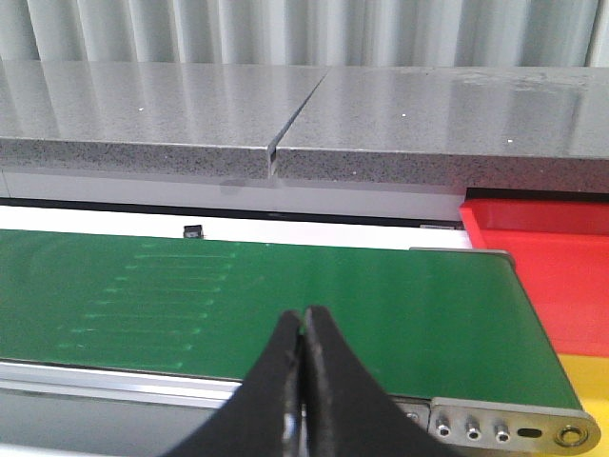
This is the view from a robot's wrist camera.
### Depth reading at the red tray?
0.473 m

### Where in the image do you see the yellow tray, and how far from the camera (in m)?
(x=585, y=382), 0.324 m

### What's the distance from my viewpoint to the spot at (x=135, y=226)?
0.574 m

